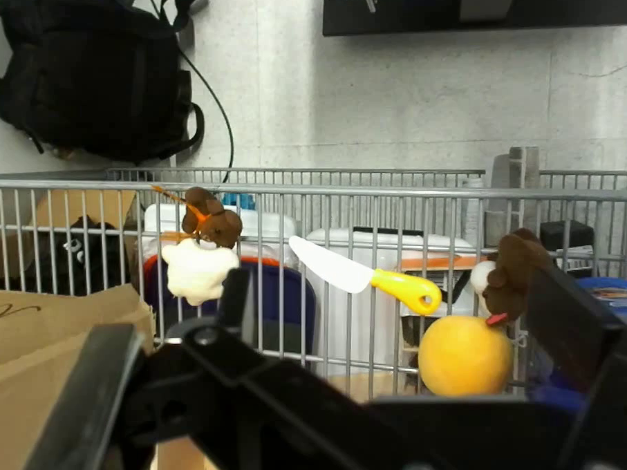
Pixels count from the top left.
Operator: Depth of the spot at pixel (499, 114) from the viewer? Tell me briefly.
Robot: I'd estimate 105.2 centimetres.
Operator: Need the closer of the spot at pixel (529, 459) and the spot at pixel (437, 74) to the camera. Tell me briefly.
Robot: The spot at pixel (529, 459) sits closer.
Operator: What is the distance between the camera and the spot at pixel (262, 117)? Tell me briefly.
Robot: About 116.3 centimetres.
